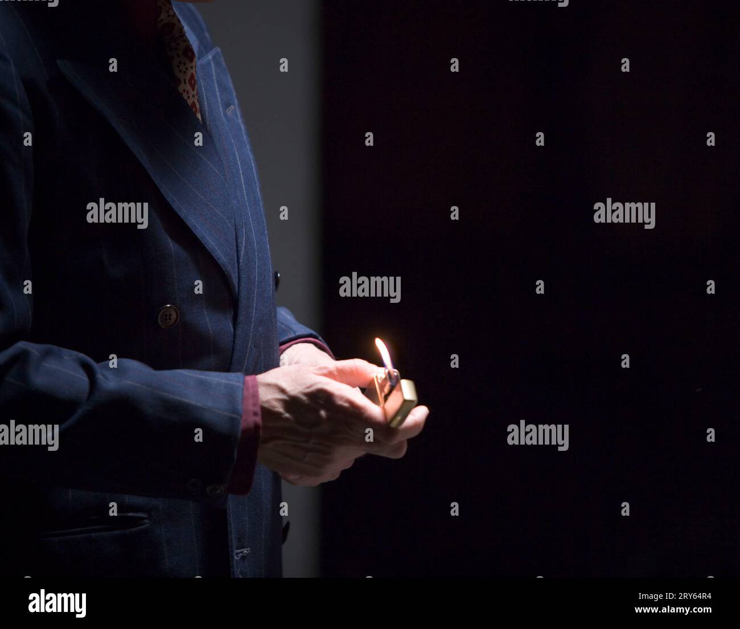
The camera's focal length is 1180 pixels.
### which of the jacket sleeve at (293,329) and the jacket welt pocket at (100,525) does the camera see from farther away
The jacket sleeve.

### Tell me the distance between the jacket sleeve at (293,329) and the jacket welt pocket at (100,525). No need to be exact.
Roughly 331 millimeters.

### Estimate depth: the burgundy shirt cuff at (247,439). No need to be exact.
Roughly 1097 millimeters.

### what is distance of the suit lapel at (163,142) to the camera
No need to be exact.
Roughly 1142 millimeters.

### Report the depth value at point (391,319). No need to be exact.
Roughly 1567 millimeters.

